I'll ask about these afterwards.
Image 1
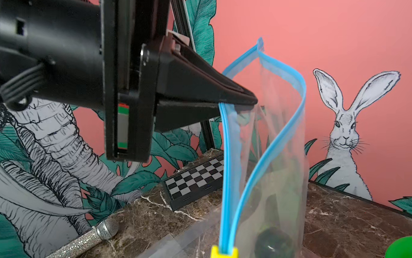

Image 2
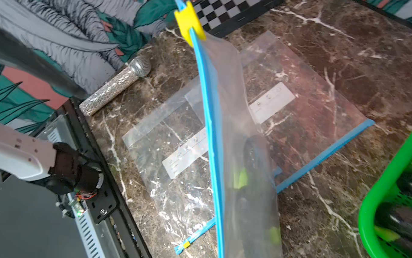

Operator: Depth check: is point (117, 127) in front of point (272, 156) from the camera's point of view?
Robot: No.
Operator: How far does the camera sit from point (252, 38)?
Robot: 55.0 centimetres.
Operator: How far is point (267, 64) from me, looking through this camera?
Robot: 50.4 centimetres.
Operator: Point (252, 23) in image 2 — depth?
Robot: 57.2 centimetres.
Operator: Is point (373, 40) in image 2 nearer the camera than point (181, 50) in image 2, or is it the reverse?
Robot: Point (373, 40) in image 2.
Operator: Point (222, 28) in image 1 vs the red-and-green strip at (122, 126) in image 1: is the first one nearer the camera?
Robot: No.
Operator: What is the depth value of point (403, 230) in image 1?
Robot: 37.4 centimetres.
